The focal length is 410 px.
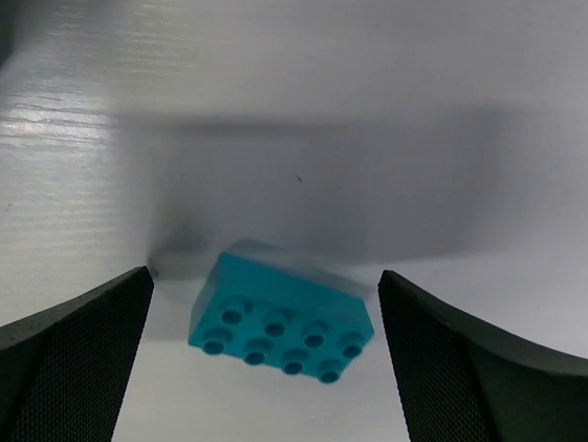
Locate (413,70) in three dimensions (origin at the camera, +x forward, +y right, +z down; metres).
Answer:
(0.118, 0.034, -0.042)

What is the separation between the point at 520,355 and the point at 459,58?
0.269ft

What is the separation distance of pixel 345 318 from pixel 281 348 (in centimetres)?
2.6

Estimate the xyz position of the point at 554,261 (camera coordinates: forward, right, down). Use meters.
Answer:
(0.163, 0.102, 0.016)

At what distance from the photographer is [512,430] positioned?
0.065 m

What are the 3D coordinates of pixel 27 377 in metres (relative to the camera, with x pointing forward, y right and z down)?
(0.076, -0.051, 0.030)

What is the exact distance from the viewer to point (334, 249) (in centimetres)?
14.9

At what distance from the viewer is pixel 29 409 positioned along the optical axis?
0.077m

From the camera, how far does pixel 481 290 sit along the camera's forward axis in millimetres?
167

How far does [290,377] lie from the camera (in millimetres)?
187

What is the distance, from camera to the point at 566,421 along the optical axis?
0.055 m

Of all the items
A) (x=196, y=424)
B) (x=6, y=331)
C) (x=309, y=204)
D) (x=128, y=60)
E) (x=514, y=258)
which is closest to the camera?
(x=6, y=331)

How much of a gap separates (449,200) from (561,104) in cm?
4.3

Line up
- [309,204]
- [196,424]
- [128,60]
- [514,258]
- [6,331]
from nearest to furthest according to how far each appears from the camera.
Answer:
[6,331]
[128,60]
[309,204]
[514,258]
[196,424]

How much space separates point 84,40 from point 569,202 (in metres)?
0.164

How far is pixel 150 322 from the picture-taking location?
0.525 feet

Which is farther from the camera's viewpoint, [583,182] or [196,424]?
[196,424]

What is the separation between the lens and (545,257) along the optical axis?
162 mm

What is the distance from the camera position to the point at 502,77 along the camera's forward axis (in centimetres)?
12.1

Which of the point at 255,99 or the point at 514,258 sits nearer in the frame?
the point at 255,99

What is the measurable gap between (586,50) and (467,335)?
0.303 ft

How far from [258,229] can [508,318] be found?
118mm

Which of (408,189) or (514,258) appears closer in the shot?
(408,189)
